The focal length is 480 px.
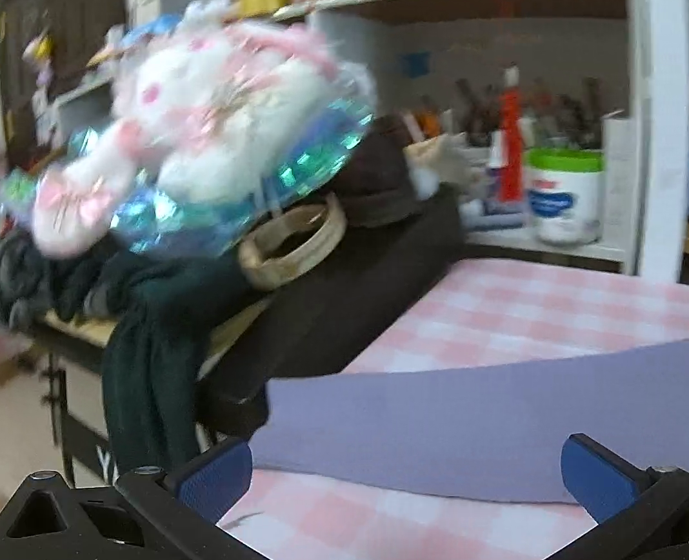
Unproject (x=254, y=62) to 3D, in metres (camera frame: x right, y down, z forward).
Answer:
(-0.081, -0.185, 0.378)

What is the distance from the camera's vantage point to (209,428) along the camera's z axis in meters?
0.30

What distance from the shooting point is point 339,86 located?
1.333ft

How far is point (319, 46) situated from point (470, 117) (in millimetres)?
284

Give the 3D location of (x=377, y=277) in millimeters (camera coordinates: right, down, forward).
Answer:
(25, -2, 372)

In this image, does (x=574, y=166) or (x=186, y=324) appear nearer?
(x=186, y=324)

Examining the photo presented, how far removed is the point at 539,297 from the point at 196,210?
279 mm

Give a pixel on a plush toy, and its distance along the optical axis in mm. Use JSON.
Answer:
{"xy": [215, 111], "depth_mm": 357}

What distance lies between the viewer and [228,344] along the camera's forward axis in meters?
0.33

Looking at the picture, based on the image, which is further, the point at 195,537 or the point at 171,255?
the point at 171,255

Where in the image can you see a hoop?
(292,240)

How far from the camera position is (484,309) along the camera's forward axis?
1.217ft

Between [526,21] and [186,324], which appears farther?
[526,21]

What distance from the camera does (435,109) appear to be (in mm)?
654

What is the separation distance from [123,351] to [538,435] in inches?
10.84

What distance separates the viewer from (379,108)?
2.346ft

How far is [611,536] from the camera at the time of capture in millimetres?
60

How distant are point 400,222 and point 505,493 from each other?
275 millimetres

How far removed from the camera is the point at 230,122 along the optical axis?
354mm
